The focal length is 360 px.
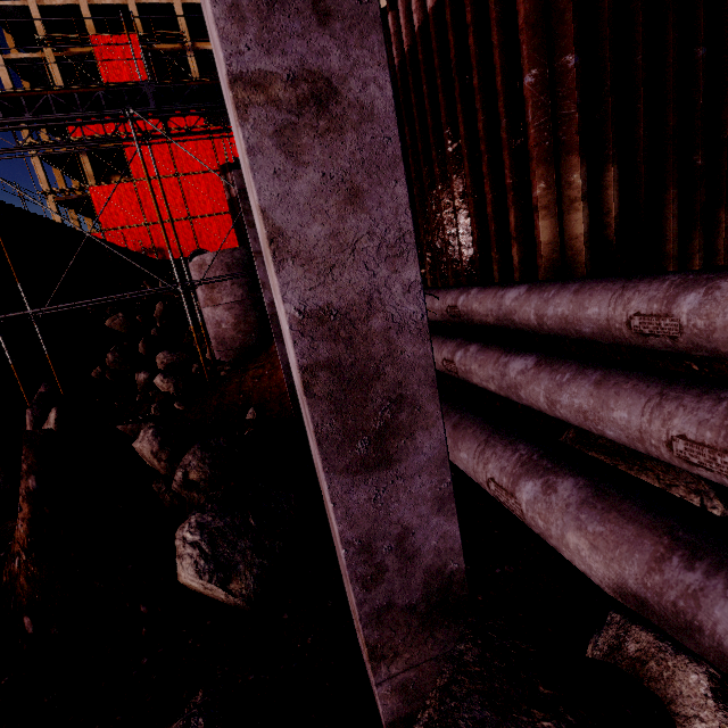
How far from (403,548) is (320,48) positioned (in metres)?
2.12

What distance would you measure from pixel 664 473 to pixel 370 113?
386 centimetres

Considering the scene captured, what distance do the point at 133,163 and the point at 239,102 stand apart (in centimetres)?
4340

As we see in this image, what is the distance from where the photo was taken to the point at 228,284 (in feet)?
37.8

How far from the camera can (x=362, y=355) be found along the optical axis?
155 cm

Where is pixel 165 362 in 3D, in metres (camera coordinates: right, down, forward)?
(-6.70, -0.06, 12.29)

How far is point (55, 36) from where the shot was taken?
3141 cm

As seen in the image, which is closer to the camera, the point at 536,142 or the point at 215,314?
the point at 536,142

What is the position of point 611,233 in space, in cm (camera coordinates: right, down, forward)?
(324, -171, 477)

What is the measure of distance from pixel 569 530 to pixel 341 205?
2.23m

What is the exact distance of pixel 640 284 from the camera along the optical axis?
124 inches

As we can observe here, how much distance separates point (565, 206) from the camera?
462cm

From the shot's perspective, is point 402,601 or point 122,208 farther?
point 122,208

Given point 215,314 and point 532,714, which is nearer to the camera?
point 532,714

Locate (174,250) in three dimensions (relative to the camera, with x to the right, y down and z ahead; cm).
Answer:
(-1906, -1139, 3662)

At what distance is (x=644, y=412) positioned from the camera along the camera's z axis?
2652 millimetres

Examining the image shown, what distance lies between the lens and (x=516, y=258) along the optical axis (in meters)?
5.39

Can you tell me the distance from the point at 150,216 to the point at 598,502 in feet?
141

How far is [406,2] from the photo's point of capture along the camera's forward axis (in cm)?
661

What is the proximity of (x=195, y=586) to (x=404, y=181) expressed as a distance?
3.27 metres

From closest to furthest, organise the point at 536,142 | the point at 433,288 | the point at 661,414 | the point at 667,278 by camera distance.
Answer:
1. the point at 661,414
2. the point at 667,278
3. the point at 536,142
4. the point at 433,288

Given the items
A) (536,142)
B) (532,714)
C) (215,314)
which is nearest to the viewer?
(532,714)

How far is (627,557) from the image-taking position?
1861 mm
